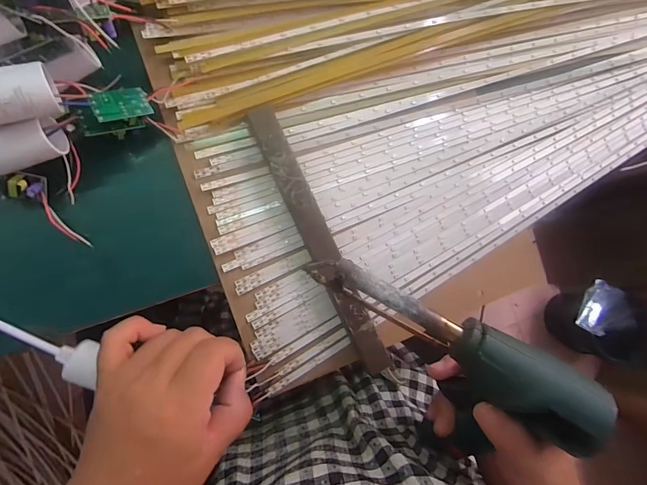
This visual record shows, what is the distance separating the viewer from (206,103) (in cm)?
26.8

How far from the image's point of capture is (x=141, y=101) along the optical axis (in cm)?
24.8

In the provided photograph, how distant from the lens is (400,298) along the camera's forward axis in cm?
21.2

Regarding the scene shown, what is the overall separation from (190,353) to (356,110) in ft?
0.729

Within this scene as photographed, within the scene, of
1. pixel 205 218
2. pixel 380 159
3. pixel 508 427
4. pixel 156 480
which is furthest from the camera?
pixel 380 159

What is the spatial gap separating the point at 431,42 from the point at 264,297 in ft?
0.829

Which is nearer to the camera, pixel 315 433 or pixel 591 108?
pixel 315 433

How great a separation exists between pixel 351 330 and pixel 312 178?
0.403 ft

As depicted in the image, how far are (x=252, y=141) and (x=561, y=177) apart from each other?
0.279 meters

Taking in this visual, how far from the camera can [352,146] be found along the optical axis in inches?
11.59

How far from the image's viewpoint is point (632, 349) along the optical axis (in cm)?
100.5

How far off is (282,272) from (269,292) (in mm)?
18

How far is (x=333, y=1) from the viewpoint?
28.4cm

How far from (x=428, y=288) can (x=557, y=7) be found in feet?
0.927

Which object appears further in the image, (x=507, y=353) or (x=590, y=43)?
(x=590, y=43)

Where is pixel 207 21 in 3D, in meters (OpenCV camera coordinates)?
(-0.088, -0.167, 0.270)

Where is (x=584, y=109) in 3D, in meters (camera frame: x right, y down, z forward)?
(0.246, -0.125, 0.337)

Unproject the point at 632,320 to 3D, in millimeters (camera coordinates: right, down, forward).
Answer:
(854, 215, 986)

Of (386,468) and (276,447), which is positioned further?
(276,447)

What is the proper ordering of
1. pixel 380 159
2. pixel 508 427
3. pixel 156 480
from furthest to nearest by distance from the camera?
pixel 380 159, pixel 508 427, pixel 156 480

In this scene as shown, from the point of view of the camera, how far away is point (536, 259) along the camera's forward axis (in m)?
1.174

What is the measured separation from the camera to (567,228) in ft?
3.549

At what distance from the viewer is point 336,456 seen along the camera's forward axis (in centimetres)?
24.1
